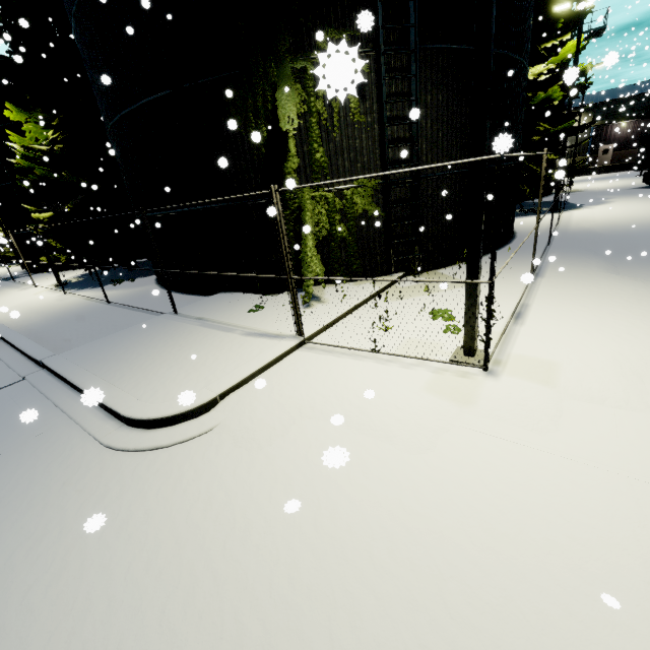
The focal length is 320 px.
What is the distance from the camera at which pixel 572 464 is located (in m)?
3.51

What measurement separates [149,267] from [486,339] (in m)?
20.1

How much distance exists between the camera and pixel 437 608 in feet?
8.20

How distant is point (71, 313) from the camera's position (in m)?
12.2

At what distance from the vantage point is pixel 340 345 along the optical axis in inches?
261

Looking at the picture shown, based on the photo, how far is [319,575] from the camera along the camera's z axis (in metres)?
2.83

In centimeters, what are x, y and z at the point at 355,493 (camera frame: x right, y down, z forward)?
(34, 183, 354)

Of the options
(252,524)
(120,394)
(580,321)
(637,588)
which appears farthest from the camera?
(580,321)

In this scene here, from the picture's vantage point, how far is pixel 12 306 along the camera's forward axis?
15.2 m

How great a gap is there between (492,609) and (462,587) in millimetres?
225

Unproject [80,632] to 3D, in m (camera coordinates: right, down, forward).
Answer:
(-2.00, 2.52, 2.66)

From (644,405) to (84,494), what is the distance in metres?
7.14

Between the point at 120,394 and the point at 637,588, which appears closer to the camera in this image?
the point at 637,588

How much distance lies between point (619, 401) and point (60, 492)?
7280 mm

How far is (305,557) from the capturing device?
2.98m

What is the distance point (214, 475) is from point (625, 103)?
62.0 meters

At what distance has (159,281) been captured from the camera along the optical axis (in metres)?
14.4

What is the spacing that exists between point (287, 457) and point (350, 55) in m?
4.02

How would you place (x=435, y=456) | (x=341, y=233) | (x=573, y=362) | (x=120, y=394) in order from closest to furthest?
(x=435, y=456), (x=573, y=362), (x=120, y=394), (x=341, y=233)

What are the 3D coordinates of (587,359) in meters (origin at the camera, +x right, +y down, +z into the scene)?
(4.09, 0.53, 5.06)

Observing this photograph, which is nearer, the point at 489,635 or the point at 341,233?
the point at 489,635

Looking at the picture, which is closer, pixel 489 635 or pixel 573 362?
pixel 489 635

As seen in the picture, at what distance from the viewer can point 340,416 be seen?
146 inches
